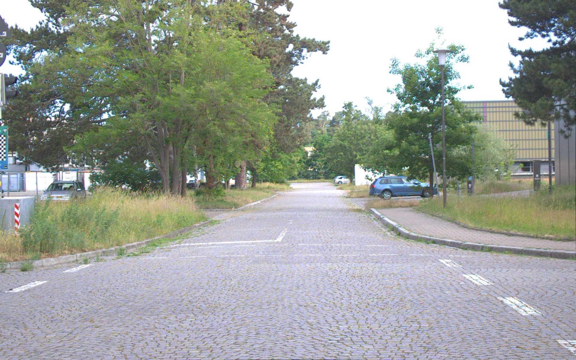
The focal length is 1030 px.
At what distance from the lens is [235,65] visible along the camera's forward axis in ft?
158

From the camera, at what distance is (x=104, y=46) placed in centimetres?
4764

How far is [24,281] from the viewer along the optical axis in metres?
15.3

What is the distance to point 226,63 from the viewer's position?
49.0m

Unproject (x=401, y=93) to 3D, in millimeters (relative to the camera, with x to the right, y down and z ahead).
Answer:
(5261, -3763, 47003)

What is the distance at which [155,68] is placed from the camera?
4969 centimetres

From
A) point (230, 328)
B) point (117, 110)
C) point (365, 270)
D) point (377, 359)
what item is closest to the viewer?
point (377, 359)

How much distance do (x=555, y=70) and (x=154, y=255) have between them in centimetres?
1858

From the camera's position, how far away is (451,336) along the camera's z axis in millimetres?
9268

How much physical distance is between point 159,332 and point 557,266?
8.97 meters

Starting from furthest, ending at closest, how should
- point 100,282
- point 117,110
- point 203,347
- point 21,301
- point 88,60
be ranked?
1. point 117,110
2. point 88,60
3. point 100,282
4. point 21,301
5. point 203,347

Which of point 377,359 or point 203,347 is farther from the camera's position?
point 203,347

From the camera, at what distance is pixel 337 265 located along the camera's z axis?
1680 centimetres

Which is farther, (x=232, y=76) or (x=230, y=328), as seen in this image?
(x=232, y=76)

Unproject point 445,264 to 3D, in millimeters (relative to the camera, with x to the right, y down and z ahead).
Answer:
(2638, 1451, 16994)

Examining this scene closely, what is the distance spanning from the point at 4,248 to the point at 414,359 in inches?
449

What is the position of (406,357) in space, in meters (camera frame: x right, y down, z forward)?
(0.97, 1.45, 8.31)

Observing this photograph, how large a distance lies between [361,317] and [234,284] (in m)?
3.72

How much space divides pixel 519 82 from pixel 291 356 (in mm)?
32448

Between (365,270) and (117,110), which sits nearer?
(365,270)

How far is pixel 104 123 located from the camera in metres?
56.7

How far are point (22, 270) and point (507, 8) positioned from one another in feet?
79.5

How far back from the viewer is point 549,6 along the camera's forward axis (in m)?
33.6
